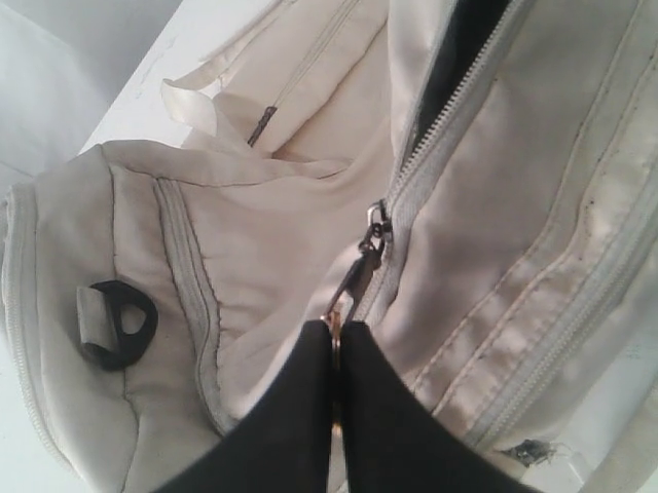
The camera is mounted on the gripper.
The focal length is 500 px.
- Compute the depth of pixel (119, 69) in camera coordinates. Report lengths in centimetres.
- 72.3 centimetres
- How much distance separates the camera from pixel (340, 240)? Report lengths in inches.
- 14.3 inches
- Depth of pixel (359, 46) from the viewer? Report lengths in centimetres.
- 42.6 centimetres
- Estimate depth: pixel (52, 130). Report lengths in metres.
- 0.699 metres
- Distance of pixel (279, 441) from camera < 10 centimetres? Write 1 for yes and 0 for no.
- 1
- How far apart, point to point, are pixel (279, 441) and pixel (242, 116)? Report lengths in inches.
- 16.1 inches
